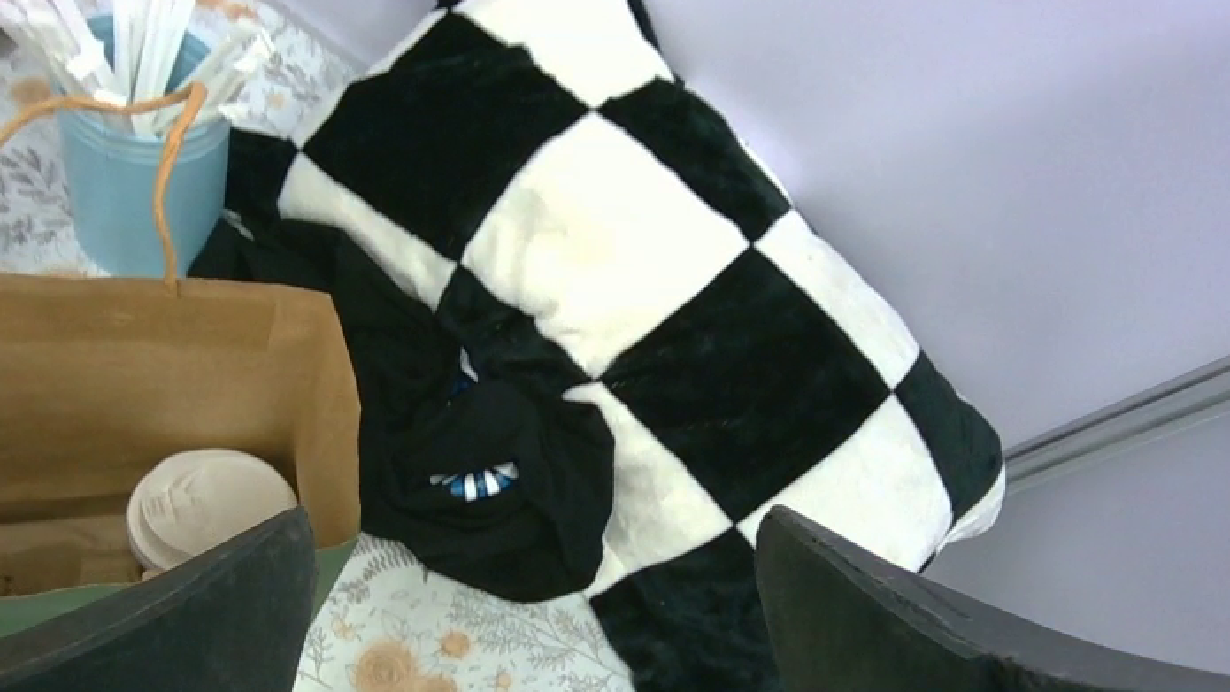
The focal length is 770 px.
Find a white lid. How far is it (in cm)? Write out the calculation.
Location: (209, 491)
Endpoints: (129, 533), (267, 464)
Span in the image = sqrt((267 - 129)**2 + (533 - 464)**2) = 154 px
Real span ~ 7.9 cm
Depth = focal length * real span / span in the image = 770 * 7.9 / 154 = 39.5 cm
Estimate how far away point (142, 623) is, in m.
0.088
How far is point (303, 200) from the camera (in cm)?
57.1
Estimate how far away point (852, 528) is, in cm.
54.9
